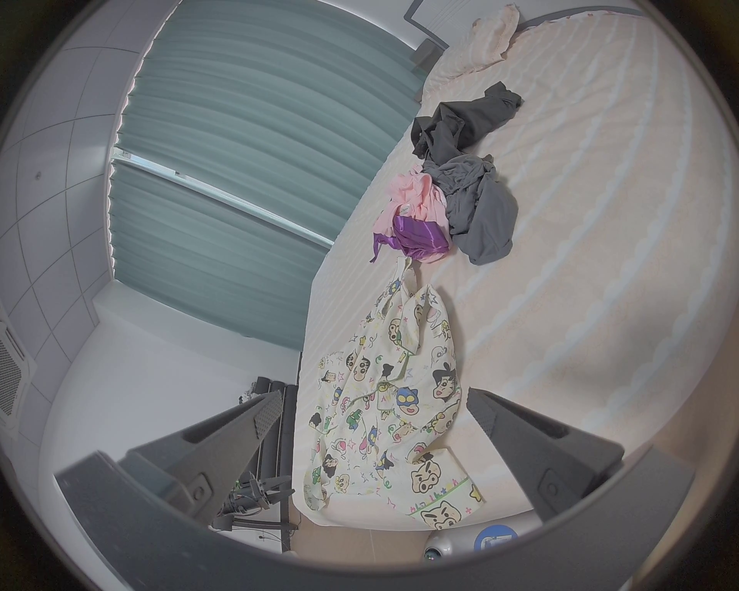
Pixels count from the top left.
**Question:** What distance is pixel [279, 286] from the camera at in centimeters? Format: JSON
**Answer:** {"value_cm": 194.5}

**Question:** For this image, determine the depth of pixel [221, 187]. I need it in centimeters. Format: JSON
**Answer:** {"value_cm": 127.4}

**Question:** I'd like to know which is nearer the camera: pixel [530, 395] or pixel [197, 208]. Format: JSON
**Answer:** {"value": "pixel [530, 395]"}

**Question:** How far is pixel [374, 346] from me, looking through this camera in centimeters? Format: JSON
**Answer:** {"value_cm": 41.2}

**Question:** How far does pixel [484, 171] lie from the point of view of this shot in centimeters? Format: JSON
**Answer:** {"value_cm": 26.2}

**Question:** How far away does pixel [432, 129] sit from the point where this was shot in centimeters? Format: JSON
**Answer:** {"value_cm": 38.1}

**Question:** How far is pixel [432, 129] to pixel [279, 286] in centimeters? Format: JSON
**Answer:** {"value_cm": 191.9}

